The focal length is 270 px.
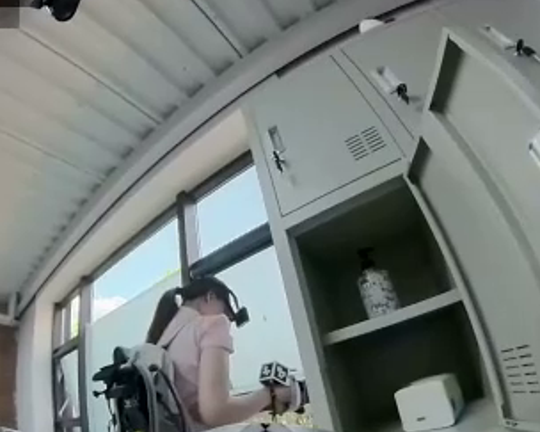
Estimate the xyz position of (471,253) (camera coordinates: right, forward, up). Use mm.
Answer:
(269, 310, -36)

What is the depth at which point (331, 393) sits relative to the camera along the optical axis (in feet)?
1.182

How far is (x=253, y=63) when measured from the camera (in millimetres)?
1502

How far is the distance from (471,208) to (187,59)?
5.172ft

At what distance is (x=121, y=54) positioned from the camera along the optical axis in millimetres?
1274

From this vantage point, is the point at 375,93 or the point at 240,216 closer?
the point at 375,93

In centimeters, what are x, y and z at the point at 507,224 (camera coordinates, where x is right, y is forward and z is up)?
(24.4, 23.0, 0.5)

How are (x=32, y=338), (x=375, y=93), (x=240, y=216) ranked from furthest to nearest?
(x=32, y=338) → (x=240, y=216) → (x=375, y=93)

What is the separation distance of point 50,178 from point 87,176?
281 millimetres

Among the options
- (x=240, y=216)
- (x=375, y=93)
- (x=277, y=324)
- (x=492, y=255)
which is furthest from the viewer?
(x=240, y=216)

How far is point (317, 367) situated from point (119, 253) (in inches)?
95.43

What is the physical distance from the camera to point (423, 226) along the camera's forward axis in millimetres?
595

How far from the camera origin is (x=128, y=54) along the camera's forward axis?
50.65 inches

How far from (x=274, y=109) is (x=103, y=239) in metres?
2.073

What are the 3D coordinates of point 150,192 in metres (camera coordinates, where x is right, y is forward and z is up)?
(-0.869, 1.907, 0.194)

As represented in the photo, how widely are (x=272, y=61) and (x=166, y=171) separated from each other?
37.66 inches

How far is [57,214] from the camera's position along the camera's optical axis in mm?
1969

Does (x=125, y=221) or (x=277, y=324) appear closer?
(x=277, y=324)

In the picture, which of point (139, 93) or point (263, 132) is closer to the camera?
point (263, 132)

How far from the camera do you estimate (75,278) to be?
8.027 feet

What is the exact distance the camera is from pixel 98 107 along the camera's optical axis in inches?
57.28

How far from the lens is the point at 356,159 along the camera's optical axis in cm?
51.6

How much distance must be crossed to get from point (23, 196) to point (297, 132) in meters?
2.233
